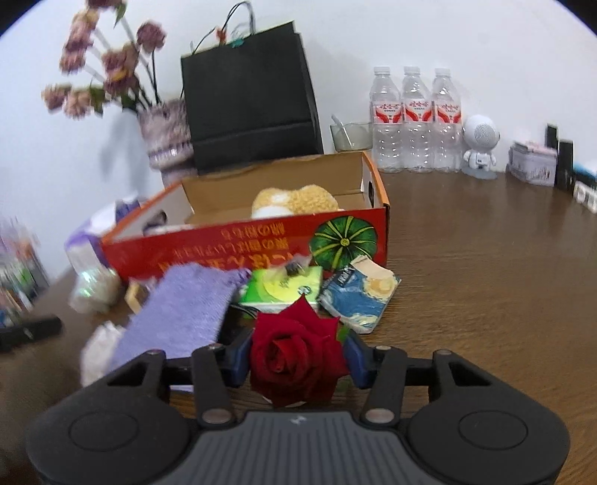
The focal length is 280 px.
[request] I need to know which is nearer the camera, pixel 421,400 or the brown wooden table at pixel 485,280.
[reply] pixel 421,400
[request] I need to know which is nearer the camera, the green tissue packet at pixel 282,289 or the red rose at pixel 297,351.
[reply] red rose
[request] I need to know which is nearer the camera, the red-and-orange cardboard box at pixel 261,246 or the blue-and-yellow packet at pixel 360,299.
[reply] blue-and-yellow packet
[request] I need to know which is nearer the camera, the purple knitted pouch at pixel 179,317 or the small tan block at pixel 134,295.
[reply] purple knitted pouch
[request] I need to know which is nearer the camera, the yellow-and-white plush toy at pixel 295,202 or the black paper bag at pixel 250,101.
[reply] yellow-and-white plush toy
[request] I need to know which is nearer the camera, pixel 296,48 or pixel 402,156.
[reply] pixel 296,48
